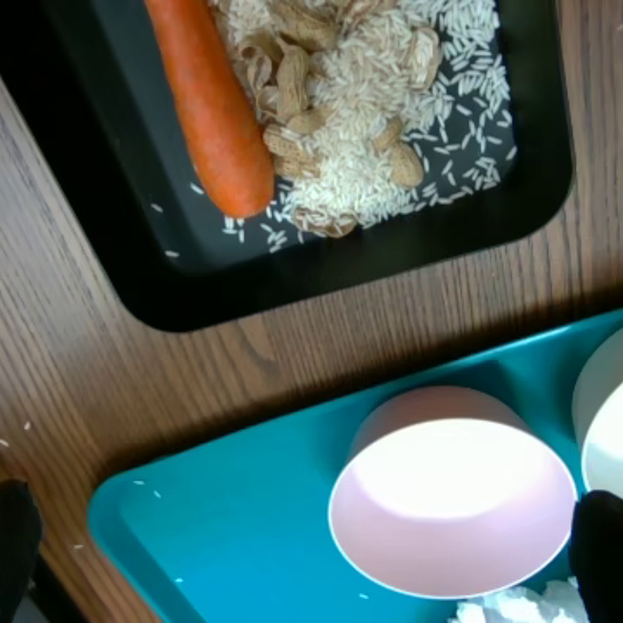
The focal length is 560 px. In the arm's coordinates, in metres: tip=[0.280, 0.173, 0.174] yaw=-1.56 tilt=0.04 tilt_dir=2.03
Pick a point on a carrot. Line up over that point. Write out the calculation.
Carrot: at (222, 130)
Spot straight below the gripper: (318, 210)
Error right in the picture ≈ -0.037 m
Error up in the picture ≈ 0.037 m
Picture right, in the arm's axes = (cos(yaw), sin(yaw)) = (cos(-1.56), sin(-1.56)) = (0.011, -1.000)
Picture up, in the arm's axes = (-sin(yaw), cos(yaw)) = (1.000, 0.011)
Move = error right * picture right + error up * picture up = -0.037 * (0.011, -1.000) + 0.037 * (1.000, 0.011) = (0.037, 0.037) m
Target = tip + move = (0.280, 0.173) + (0.037, 0.037) = (0.317, 0.210) m
Distance to move = sqrt(0.037^2 + 0.037^2) = 0.052 m
Lined up before the move (within 0.02 m)? 0.052 >= 0.02, so no
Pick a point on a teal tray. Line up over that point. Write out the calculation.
Teal tray: at (210, 518)
Spot straight below the gripper: (318, 210)
Error right in the picture ≈ -0.063 m
Error up in the picture ≈ -0.200 m
Picture right, in the arm's axes = (cos(yaw), sin(yaw)) = (cos(-1.56), sin(-1.56)) = (0.011, -1.000)
Picture up, in the arm's axes = (-sin(yaw), cos(yaw)) = (1.000, 0.011)
Move = error right * picture right + error up * picture up = -0.063 * (0.011, -1.000) + (-0.200) * (1.000, 0.011) = (-0.201, 0.061) m
Target = tip + move = (0.280, 0.173) + (-0.201, 0.061) = (0.079, 0.234) m
Distance to move = sqrt((-0.201)^2 + 0.061^2) = 0.210 m
Lined up before the move (within 0.02 m)? 0.210 >= 0.02, so no
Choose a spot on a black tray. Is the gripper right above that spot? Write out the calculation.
Black tray: at (83, 77)
Spot straight below the gripper: (318, 210)
Error right in the picture ≈ -0.097 m
Error up in the picture ≈ 0.054 m
Picture right, in the arm's axes = (cos(yaw), sin(yaw)) = (cos(-1.56), sin(-1.56)) = (0.011, -1.000)
Picture up, in the arm's axes = (-sin(yaw), cos(yaw)) = (1.000, 0.011)
Move = error right * picture right + error up * picture up = -0.097 * (0.011, -1.000) + 0.054 * (1.000, 0.011) = (0.053, 0.098) m
Target = tip + move = (0.280, 0.173) + (0.053, 0.098) = (0.333, 0.271) m
Distance to move = sqrt(0.053^2 + 0.098^2) = 0.111 m
Lined up (within 0.02 m)? 0.111 >= 0.02, so no
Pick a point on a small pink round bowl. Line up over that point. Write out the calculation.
Small pink round bowl: at (452, 494)
Spot straight below the gripper: (318, 210)
Error right in the picture ≈ 0.080 m
Error up in the picture ≈ -0.166 m
Picture right, in the arm's axes = (cos(yaw), sin(yaw)) = (cos(-1.56), sin(-1.56)) = (0.011, -1.000)
Picture up, in the arm's axes = (-sin(yaw), cos(yaw)) = (1.000, 0.011)
Move = error right * picture right + error up * picture up = 0.080 * (0.011, -1.000) + (-0.166) * (1.000, 0.011) = (-0.165, -0.082) m
Target = tip + move = (0.280, 0.173) + (-0.165, -0.082) = (0.115, 0.091) m
Distance to move = sqrt((-0.165)^2 + (-0.082)^2) = 0.184 m
Lined up before the move (within 0.02 m)? 0.184 >= 0.02, so no
